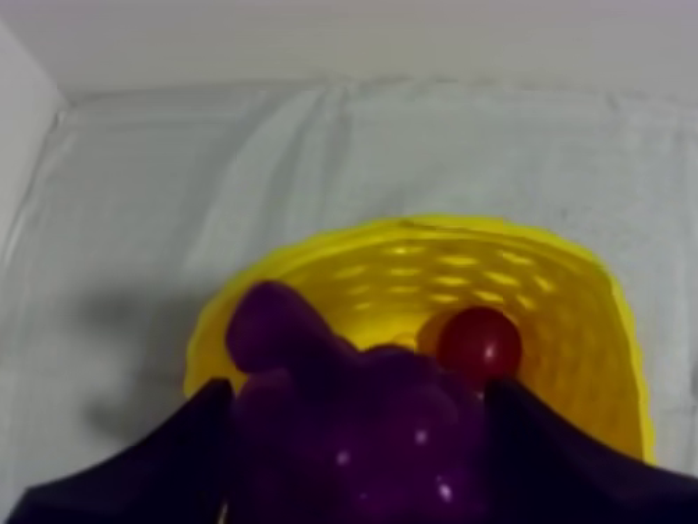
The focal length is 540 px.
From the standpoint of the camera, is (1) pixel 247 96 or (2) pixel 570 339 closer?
(2) pixel 570 339

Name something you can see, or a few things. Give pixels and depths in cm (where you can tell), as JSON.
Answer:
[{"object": "grapes", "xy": [346, 418]}, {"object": "basket", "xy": [562, 298], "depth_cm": 25.1}, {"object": "small red fruit", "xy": [479, 343], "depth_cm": 27.7}]

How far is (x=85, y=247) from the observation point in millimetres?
400

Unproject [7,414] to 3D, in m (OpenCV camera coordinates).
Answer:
(-0.275, 0.122, 0.358)

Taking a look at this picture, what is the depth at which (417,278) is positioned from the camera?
0.27m

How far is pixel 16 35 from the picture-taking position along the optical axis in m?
0.38

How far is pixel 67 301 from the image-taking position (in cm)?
38.5

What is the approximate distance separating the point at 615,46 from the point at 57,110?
491 millimetres

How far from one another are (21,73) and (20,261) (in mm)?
172

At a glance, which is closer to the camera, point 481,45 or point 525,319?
point 525,319

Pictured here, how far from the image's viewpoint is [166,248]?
38.7 cm

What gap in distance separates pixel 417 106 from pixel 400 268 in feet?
0.57

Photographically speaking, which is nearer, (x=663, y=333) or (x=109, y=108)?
(x=663, y=333)

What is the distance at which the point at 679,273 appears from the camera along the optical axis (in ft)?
1.05

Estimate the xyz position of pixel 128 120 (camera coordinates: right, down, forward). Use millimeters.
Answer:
(-195, -126, 438)

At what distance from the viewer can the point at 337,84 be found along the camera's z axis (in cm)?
41.0

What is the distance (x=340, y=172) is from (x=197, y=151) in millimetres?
121

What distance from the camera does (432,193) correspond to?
14.41 inches
